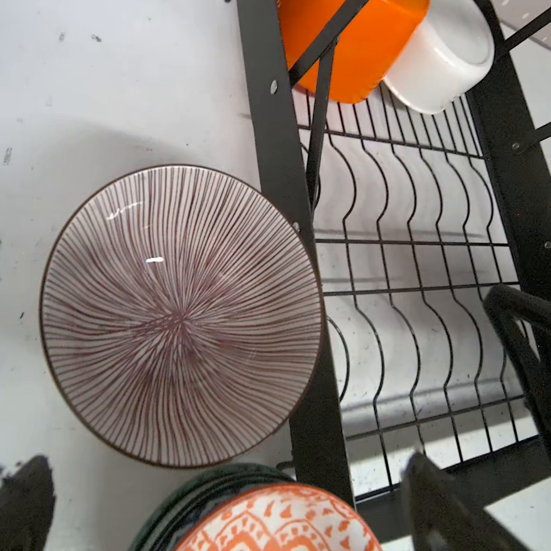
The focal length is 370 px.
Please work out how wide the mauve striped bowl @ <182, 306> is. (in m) About 0.113m
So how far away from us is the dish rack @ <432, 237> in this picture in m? About 0.343m
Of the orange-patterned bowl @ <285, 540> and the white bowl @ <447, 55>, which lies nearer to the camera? The orange-patterned bowl
